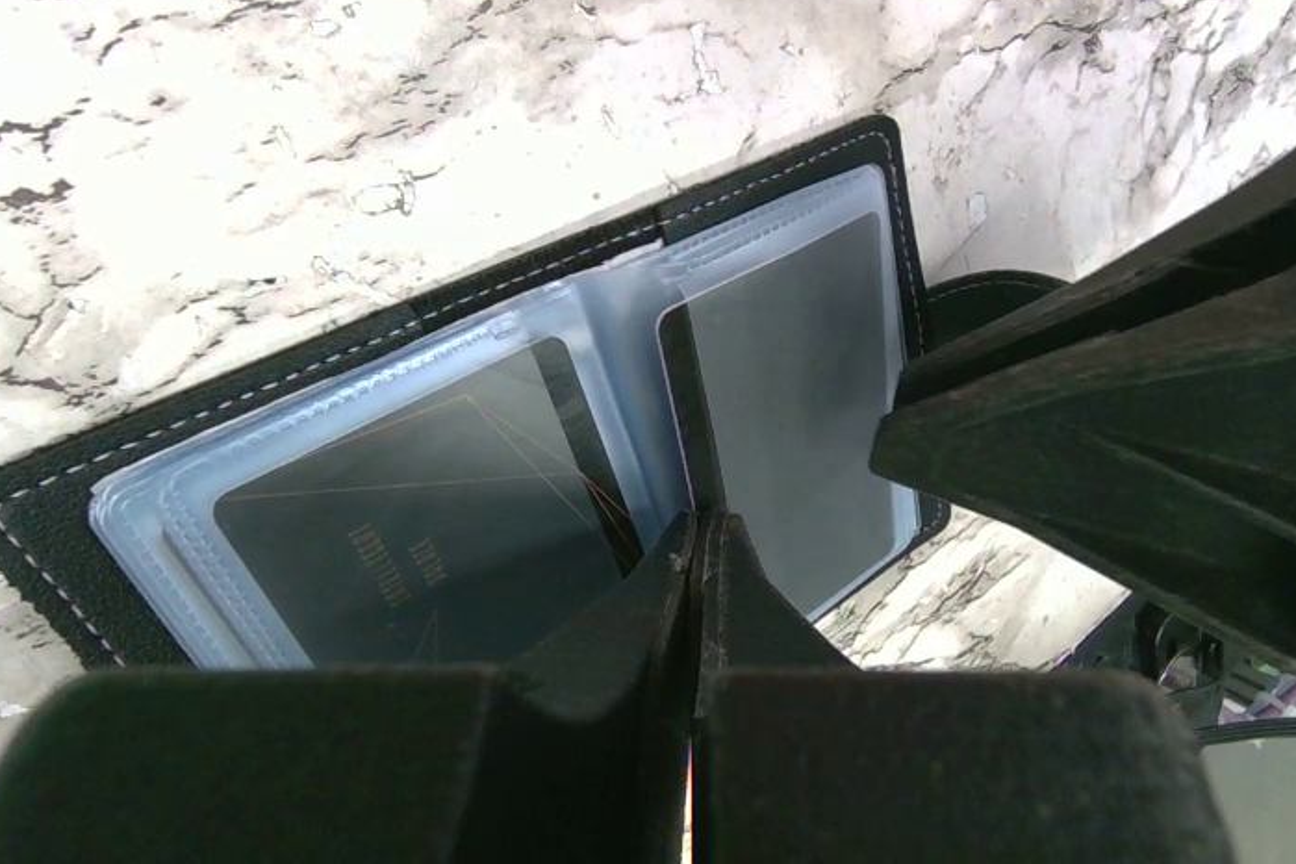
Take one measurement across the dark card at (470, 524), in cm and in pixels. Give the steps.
Actual size ≈ 5.3 cm
Edge pixels: (283, 616), (607, 459)
Size in the image = √((607 − 283)² + (616 − 459)²) = 360 px
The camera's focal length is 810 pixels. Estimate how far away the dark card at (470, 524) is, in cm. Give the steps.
Distance = focal length × actual size ÷ size in the image = 810 × 5.3 ÷ 360 = 11.9 cm
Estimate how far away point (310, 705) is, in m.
0.033
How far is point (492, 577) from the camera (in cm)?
13.0
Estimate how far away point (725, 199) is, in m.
0.146
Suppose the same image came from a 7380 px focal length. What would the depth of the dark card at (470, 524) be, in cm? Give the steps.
Distance = focal length × actual size ÷ size in the image = 7380 × 5.3 ÷ 360 = 108.7 cm
